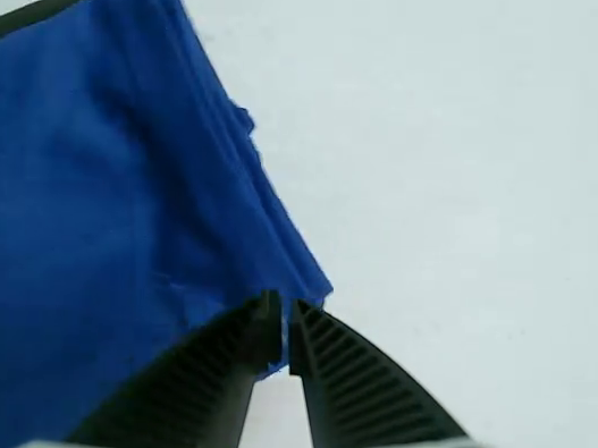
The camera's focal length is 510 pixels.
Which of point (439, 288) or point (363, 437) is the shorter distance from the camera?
Going with point (363, 437).
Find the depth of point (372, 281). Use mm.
The camera is 244 mm from point (372, 281).
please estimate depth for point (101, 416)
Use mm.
87 mm or so.
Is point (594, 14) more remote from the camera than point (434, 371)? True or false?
True
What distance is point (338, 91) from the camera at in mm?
253 mm, roughly.
